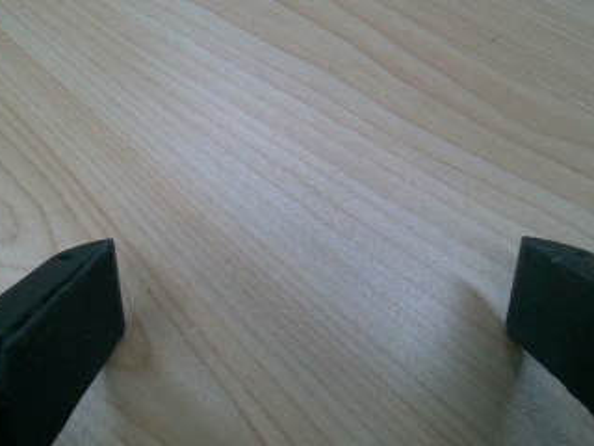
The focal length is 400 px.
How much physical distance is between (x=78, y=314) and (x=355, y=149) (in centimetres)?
8.6

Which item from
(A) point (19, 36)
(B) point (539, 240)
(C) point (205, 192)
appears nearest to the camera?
(B) point (539, 240)

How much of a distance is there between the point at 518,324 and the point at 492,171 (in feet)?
0.160

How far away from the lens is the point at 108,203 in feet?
0.356

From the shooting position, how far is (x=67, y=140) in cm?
11.6

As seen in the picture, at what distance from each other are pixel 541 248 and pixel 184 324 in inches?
3.07

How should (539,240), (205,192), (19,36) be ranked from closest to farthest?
(539,240) < (205,192) < (19,36)

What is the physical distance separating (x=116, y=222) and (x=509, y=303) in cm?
10.2

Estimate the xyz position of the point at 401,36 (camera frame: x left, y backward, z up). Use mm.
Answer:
(-37, -144, 66)

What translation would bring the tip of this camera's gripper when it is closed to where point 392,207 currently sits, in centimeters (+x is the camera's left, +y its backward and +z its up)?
(-2.4, -0.1, 1.1)

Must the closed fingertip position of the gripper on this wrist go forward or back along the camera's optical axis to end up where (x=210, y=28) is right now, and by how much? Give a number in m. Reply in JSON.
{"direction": "forward", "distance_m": 0.027}

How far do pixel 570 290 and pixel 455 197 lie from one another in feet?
0.160

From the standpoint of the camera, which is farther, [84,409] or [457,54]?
[457,54]

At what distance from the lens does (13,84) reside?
12.4cm

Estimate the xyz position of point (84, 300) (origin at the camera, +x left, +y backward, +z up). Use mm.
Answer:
(37, -67, -13)

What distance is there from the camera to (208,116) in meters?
0.123

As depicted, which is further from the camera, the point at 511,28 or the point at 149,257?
the point at 511,28

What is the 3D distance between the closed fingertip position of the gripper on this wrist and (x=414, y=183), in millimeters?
36

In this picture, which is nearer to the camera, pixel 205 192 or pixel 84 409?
pixel 84 409

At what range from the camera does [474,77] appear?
0.451 feet

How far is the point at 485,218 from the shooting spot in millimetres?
114

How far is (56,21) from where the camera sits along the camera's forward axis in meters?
0.137

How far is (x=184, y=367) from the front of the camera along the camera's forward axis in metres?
0.092

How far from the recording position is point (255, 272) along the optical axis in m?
0.103

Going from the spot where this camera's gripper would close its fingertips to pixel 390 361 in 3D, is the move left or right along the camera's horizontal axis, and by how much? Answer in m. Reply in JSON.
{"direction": "right", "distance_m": 0.019}

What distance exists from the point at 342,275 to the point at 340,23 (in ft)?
0.310

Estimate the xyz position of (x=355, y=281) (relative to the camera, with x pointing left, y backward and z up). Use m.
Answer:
(-0.015, -0.104, -0.015)
